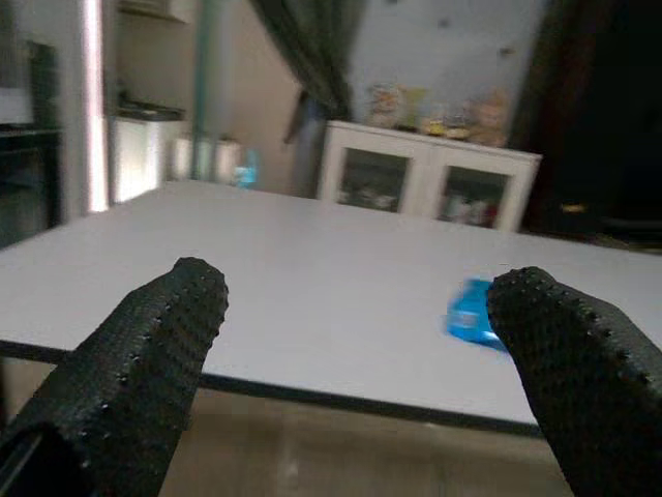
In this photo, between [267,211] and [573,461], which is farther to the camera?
[267,211]

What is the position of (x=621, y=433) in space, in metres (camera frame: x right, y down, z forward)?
(0.045, 0.029, 0.064)

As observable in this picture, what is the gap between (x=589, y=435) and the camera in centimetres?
7.0

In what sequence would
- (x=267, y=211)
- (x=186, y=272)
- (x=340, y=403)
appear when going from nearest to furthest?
1. (x=186, y=272)
2. (x=340, y=403)
3. (x=267, y=211)

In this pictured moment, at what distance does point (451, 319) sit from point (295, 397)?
0.692 feet

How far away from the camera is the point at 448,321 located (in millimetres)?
473

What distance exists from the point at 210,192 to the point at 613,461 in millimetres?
903

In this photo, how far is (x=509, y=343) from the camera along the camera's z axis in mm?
98

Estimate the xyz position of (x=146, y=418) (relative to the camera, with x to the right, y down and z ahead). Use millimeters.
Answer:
(-28, 27, 66)

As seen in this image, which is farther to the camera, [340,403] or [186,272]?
[340,403]

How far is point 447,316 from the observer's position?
19.34 inches

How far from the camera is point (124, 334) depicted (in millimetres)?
67

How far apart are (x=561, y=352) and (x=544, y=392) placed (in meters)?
0.01

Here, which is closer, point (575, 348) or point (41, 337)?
point (575, 348)

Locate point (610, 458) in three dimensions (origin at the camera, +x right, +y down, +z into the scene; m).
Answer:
(0.045, 0.033, 0.066)

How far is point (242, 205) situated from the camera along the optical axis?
848 mm

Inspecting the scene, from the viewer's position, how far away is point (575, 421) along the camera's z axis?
74mm

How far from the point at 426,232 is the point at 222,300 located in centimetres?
76.8

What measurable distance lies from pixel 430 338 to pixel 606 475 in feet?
1.27

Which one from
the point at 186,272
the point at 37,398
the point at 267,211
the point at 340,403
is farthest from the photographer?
the point at 267,211

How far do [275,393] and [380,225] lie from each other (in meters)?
0.54

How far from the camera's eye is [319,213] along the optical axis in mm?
860

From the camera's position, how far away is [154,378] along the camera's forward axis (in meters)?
0.07
